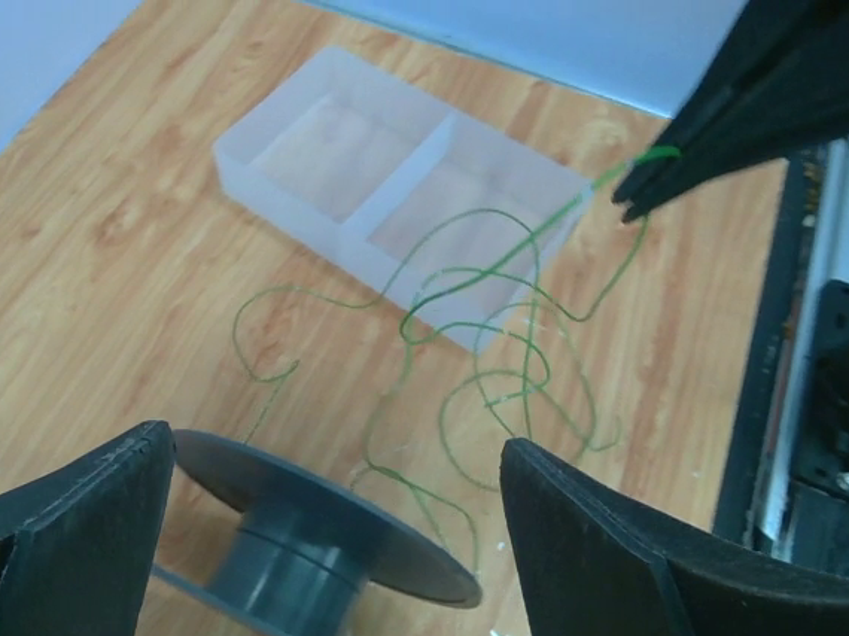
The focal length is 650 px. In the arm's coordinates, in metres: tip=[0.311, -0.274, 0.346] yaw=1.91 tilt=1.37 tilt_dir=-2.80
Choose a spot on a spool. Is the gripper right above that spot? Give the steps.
Spool: pixel (323, 544)
Where the gripper would land: (348, 591)
Offset right in the image ~ -0.013 m
Offset up in the image ~ 0.021 m
Image right, in the arm's axes = (cos(yaw), sin(yaw)) = (cos(1.91), sin(1.91)) = (-0.333, 0.943)
Image up, in the arm's axes = (-sin(yaw), cos(yaw)) = (-0.943, -0.333)
Move = offset right * image right + offset up * image up = -0.013 * (-0.333, 0.943) + 0.021 * (-0.943, -0.333) = (-0.015, -0.019) m
Target = tip + move = (0.311, -0.274) + (-0.015, -0.019) = (0.296, -0.293) m
Distance to move = sqrt((-0.015)**2 + (-0.019)**2) = 0.024 m
Lined up (within 0.02 m)? 0.024 >= 0.02, so no
